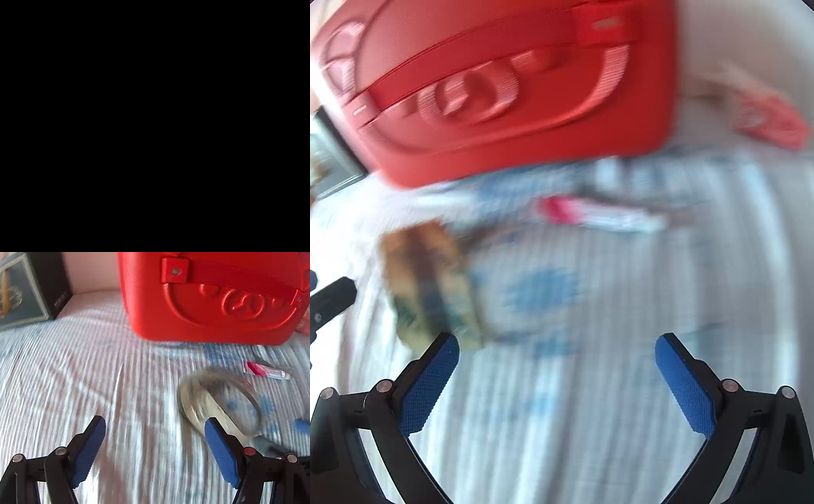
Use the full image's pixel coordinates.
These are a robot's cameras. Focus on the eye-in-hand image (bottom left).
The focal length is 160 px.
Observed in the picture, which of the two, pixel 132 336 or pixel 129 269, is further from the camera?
pixel 132 336

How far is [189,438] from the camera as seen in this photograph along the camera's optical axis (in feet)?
0.522

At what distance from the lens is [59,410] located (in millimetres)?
171

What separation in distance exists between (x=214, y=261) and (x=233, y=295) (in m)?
0.046

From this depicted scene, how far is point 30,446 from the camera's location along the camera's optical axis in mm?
141

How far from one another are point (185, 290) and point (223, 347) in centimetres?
12.1

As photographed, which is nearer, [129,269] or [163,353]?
[129,269]

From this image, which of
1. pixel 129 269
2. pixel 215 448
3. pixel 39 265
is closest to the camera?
pixel 215 448

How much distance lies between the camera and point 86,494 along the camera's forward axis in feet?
0.399

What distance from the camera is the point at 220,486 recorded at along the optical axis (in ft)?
0.424

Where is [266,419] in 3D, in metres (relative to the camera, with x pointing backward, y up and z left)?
(-0.167, -0.054, -0.145)

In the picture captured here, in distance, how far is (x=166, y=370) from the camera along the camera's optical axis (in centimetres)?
20.5

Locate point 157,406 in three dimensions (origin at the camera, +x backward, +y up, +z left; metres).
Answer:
(-0.179, -0.032, -0.003)

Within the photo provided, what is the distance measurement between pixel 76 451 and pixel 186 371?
16.2 centimetres

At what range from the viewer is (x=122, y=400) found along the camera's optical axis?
0.181 m

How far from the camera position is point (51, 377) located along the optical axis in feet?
0.640

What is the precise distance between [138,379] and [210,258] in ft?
0.518
